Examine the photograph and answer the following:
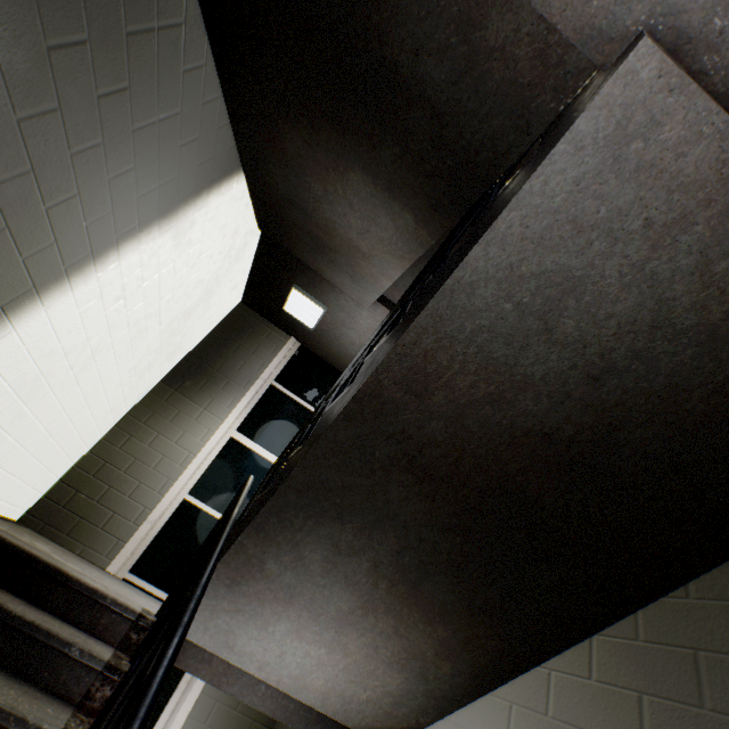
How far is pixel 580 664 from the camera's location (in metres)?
1.57

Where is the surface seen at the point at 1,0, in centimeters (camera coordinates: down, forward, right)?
(-104, 104, -104)

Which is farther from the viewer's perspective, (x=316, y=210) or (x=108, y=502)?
(x=108, y=502)

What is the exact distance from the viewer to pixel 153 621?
2014mm

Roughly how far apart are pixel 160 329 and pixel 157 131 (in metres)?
1.98

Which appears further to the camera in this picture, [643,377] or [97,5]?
[97,5]

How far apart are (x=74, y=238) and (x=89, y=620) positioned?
1.99 metres

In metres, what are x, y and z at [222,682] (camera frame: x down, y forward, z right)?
(1.92, 2.20, -0.86)

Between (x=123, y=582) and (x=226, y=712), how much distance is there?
1.54 meters

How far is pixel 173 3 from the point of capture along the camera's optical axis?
151 centimetres

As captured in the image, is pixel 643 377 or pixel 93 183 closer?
pixel 643 377

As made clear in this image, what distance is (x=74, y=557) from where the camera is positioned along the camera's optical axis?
2889 millimetres

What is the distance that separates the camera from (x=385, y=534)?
5.01 ft

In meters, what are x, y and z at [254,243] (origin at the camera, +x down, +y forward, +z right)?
(-1.42, 4.26, -1.28)

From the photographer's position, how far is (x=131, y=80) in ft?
5.13

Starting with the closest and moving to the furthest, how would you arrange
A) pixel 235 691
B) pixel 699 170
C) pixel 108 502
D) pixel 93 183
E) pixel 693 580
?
1. pixel 699 170
2. pixel 693 580
3. pixel 93 183
4. pixel 235 691
5. pixel 108 502

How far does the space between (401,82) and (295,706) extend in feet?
11.1

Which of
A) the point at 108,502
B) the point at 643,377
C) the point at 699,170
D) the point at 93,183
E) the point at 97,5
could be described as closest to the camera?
the point at 699,170

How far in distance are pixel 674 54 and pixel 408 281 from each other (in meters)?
3.21

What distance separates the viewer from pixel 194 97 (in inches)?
76.7

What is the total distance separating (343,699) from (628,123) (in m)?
2.82

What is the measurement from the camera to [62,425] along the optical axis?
115 inches

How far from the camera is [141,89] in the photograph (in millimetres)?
1635
